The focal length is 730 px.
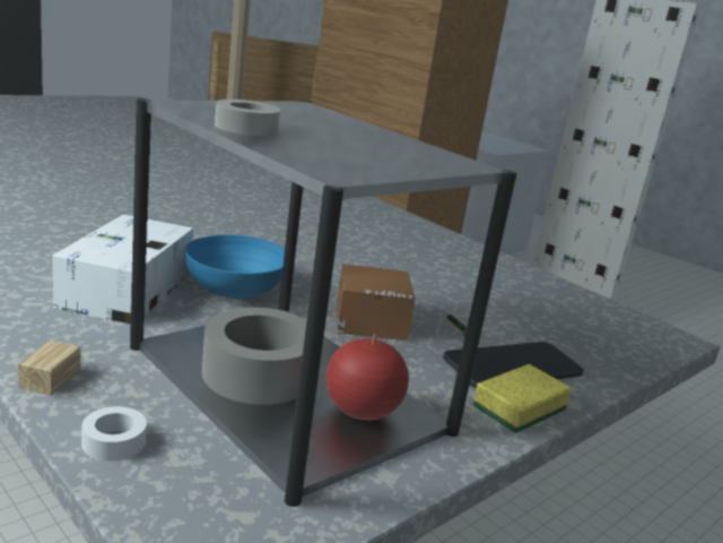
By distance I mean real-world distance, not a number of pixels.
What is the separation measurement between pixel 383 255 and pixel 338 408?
476mm

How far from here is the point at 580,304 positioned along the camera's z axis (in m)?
1.070

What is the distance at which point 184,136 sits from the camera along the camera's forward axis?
1709 millimetres

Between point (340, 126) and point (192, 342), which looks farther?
point (192, 342)

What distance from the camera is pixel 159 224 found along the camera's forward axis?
3.093 ft

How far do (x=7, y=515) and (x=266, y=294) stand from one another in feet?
3.011

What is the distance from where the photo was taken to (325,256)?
50.0 cm

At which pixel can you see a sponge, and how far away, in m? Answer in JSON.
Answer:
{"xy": [521, 397], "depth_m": 0.736}

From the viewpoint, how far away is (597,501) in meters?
1.788

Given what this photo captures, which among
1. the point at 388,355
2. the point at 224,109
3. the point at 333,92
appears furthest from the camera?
the point at 333,92

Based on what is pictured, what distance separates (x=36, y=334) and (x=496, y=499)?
127.0 cm

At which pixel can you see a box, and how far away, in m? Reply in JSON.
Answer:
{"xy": [374, 302], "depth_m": 0.859}

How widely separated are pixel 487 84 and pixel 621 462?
1067mm

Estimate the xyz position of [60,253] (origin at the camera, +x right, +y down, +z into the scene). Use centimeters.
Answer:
(-33.5, -2.0, 81.1)

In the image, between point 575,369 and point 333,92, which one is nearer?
point 575,369

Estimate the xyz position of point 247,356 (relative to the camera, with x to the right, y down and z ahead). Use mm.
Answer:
(-105, 79, 675)

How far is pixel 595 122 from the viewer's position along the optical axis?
7.820ft

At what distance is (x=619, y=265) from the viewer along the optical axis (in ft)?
7.874

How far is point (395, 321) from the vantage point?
0.870 metres
